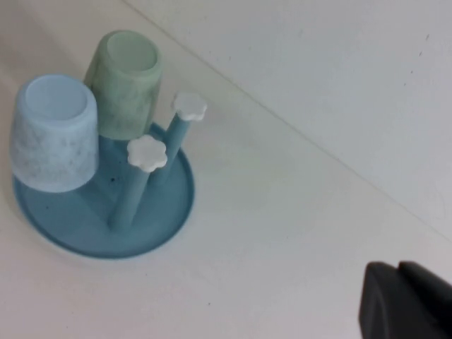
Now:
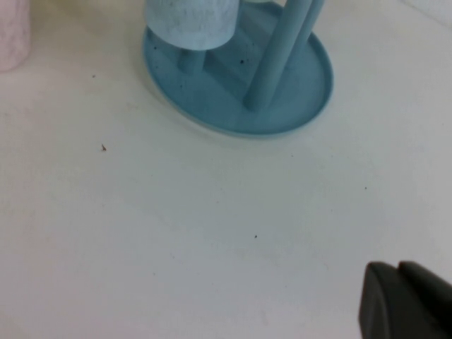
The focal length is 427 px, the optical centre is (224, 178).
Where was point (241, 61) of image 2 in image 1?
[112, 179]
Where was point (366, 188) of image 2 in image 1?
[210, 303]
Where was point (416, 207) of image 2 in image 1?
[251, 320]
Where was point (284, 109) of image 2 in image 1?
[146, 228]
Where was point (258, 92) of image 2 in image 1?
[118, 219]
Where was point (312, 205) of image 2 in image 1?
[158, 324]
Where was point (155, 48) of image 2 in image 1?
hidden
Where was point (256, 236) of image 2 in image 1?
out of view
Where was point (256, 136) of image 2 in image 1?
[114, 258]
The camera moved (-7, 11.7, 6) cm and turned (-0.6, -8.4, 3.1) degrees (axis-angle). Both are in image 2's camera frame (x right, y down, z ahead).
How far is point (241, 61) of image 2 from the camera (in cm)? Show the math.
In image 1: (112, 179)
Lens distortion: small
Without the rotation = (112, 179) rotated by (0.6, 8.4, -3.1) degrees = (177, 179)
Disparity in y = 179 - 61 = 118 px
Pixels from centre = 179 - 178 = 1 px
Depth = (focal length · move down - pixels from centre · move ahead) / disparity = (427 · 11.7 - 1 · 6) / 118 = (4995.9 - 6) / 118 = 4989.9 / 118 = 42.3 cm
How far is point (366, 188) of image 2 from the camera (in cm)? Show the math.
In image 1: (210, 303)
Lens distortion: small
Without the rotation = (210, 303) rotated by (0.6, 8.4, -3.1) degrees = (279, 298)
Disparity in y = 298 - 188 = 110 px
Pixels from centre = 298 - 178 = 120 px
Depth = (focal length · move down - pixels from centre · move ahead) / disparity = (427 · 11.7 - 120 · 6) / 110 = (4995.9 - 720) / 110 = 4275.9 / 110 = 38.9 cm
